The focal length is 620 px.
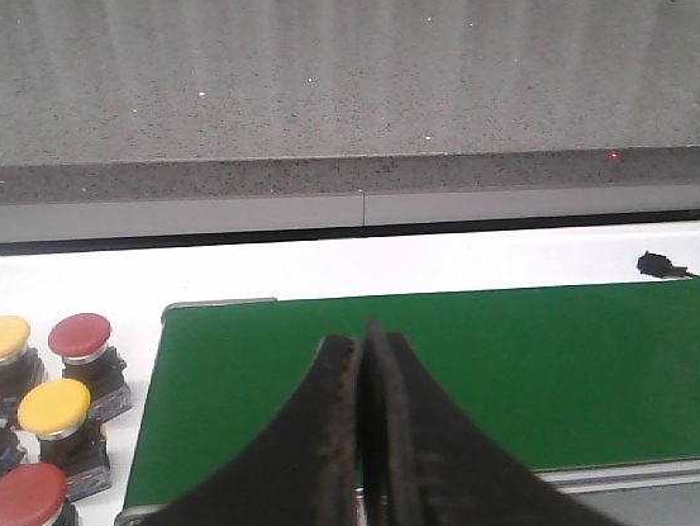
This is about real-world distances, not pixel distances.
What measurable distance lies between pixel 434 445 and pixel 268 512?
0.025 m

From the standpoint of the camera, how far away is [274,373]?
1.301ft

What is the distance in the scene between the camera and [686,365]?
0.400 metres

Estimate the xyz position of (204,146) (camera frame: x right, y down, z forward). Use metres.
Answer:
(-0.136, -0.109, 0.580)

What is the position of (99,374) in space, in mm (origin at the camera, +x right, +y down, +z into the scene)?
(-170, 75, 431)

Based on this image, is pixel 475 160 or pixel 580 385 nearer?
pixel 580 385

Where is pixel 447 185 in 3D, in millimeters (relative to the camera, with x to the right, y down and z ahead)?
(95, -75, 597)

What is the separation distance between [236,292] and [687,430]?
365mm

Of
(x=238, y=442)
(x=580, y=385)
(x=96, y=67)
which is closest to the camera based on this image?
(x=238, y=442)

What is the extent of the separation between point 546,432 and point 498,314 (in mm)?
99

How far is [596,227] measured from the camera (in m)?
0.645

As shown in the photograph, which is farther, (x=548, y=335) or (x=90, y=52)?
(x=90, y=52)

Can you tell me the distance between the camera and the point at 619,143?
58.9cm

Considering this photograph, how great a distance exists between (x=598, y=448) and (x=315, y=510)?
334mm

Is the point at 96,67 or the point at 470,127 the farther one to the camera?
the point at 96,67

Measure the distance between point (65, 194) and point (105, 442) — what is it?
263 millimetres

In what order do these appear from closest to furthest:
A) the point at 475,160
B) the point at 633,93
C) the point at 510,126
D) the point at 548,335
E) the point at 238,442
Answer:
the point at 238,442, the point at 548,335, the point at 475,160, the point at 510,126, the point at 633,93

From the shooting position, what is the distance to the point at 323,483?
70 mm

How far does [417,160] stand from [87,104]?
1.145ft

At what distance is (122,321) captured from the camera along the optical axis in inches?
20.94

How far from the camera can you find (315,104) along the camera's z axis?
0.656 metres

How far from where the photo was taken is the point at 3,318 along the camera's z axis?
0.425m

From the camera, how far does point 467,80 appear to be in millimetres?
710
